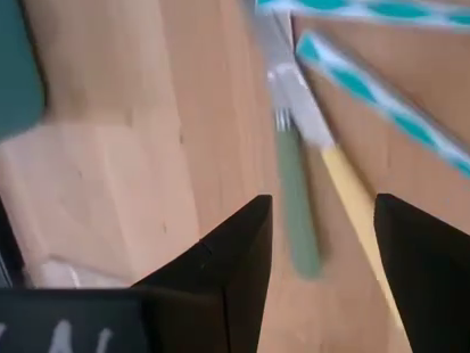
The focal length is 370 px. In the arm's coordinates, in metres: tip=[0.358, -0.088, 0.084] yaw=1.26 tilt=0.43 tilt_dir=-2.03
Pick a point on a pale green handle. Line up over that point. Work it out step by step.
Pale green handle: pixel (296, 199)
Going straight down, the gripper lands at: (385, 139)
Gap right in the image ≈ -0.054 m
Gap up in the image ≈ -0.046 m
Image right, in the arm's axes = (cos(yaw), sin(yaw)) = (cos(1.26), sin(1.26)) = (0.306, 0.952)
Image up, in the arm's axes = (-sin(yaw), cos(yaw)) = (-0.952, 0.306)
Move = gap right × image right + gap up × image up = -0.054 × (0.306, 0.952) + (-0.046) × (-0.952, 0.306) = (0.027, -0.065) m
New position = tip + move = (0.358, -0.088) + (0.027, -0.065) = (0.385, -0.153) m
Length of the move = √(0.027² + (-0.065)²) = 0.070 m
Lined up before the move (within 0.02 m)? 0.070 ≥ 0.02, so no
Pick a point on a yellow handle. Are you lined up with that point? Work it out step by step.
Yellow handle: pixel (348, 199)
Going straight down, the gripper lands at: (385, 139)
Gap right in the image ≈ -0.019 m
Gap up in the image ≈ -0.039 m
Image right, in the arm's axes = (cos(yaw), sin(yaw)) = (cos(1.26), sin(1.26)) = (0.306, 0.952)
Image up, in the arm's axes = (-sin(yaw), cos(yaw)) = (-0.952, 0.306)
Move = gap right × image right + gap up × image up = -0.019 × (0.306, 0.952) + (-0.039) × (-0.952, 0.306) = (0.031, -0.030) m
New position = tip + move = (0.358, -0.088) + (0.031, -0.030) = (0.389, -0.118) m
Length of the move = √(0.031² + (-0.030)²) = 0.043 m
Lined up (within 0.02 m)? 0.043 ≥ 0.02, so no
